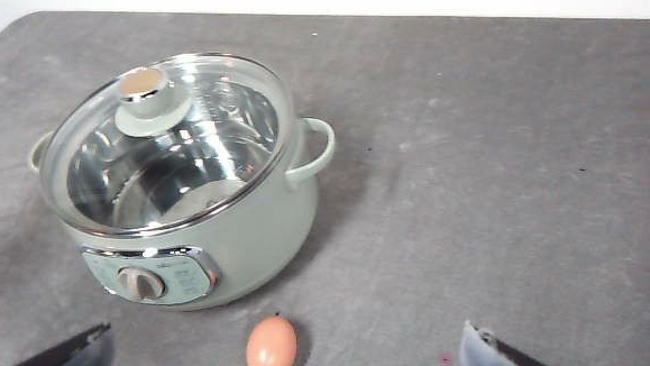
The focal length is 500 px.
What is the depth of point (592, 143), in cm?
52.9
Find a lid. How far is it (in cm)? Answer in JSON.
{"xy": [182, 134], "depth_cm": 51.3}
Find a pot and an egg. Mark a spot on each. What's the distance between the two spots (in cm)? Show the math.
Pot: pixel (176, 176), depth: about 54.5 cm
Egg: pixel (272, 345), depth: about 42.1 cm
Offset across the image: about 19.0 cm
Depth offset = 54.5 - 42.1 = 12.4 cm
Distance = sqrt(offset across the image^2 + depth offset^2) = sqrt(19.0^2 + 12.4^2) = 22.7 cm
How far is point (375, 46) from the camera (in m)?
0.706
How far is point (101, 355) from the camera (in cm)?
11.7
